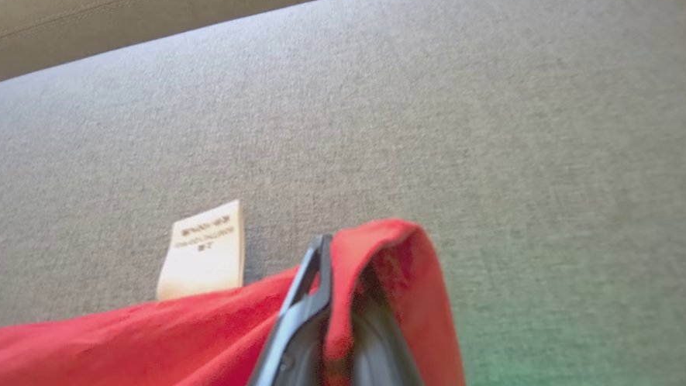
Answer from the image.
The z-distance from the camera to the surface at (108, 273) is 5.4 in.
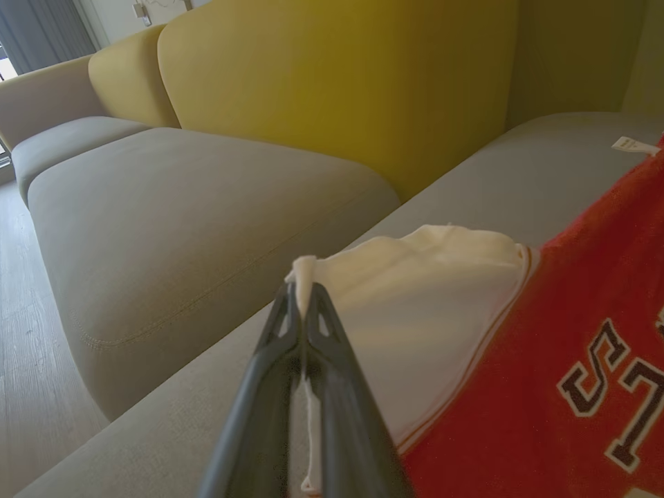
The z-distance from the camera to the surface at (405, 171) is 25.7 in.
